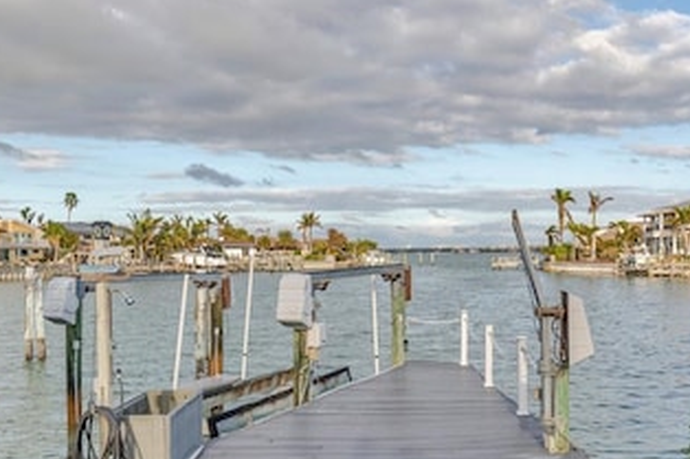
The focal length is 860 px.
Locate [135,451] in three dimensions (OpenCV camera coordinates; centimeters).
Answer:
(-166, 178, 687)

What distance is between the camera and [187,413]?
7.63 meters

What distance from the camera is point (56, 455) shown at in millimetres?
13482

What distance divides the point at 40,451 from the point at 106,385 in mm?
7241

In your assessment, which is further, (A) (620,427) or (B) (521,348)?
(A) (620,427)

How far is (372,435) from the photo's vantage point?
8734 mm

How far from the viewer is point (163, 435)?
6904mm

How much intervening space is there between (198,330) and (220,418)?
3215 mm

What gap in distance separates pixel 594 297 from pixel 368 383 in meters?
47.6

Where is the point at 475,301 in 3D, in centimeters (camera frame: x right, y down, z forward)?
(835, 466, 5396)

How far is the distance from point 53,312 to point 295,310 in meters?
3.22

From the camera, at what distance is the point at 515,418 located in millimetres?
9509

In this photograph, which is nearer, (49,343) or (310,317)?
(310,317)

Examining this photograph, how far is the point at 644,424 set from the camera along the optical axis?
15.0 m

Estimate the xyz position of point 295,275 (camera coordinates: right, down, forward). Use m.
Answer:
(-0.62, 0.60, 11.00)

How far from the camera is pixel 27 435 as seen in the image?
49.7 ft

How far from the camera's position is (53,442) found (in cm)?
1452

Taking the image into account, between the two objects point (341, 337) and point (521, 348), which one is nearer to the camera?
point (521, 348)

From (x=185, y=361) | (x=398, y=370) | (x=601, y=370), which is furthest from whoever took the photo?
(x=185, y=361)

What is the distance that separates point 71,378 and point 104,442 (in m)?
4.37

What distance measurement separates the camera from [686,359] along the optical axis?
23.6 m

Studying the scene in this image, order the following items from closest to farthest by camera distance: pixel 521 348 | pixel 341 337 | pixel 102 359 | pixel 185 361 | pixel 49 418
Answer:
pixel 102 359
pixel 521 348
pixel 49 418
pixel 185 361
pixel 341 337

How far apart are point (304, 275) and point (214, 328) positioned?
3806 millimetres
